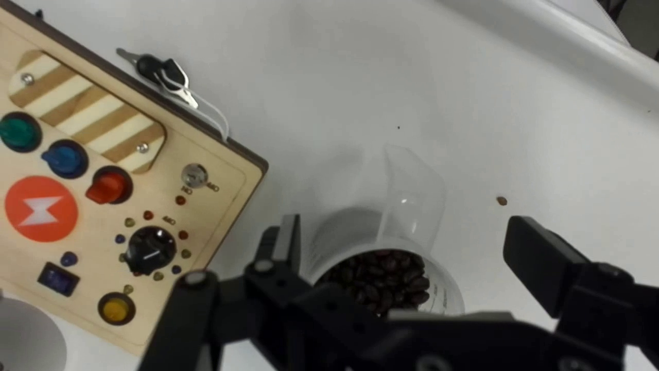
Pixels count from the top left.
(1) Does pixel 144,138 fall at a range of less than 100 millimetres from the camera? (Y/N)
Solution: N.
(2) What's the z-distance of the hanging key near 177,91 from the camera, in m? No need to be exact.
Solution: The depth is 0.24 metres.
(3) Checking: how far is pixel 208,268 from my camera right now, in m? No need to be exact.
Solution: It's about 0.27 metres away.
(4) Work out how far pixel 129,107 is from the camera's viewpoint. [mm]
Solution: 210 millimetres or so.
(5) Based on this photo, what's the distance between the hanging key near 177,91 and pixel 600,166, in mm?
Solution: It's about 286 millimetres.
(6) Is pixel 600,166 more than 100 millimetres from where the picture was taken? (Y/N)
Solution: Y.
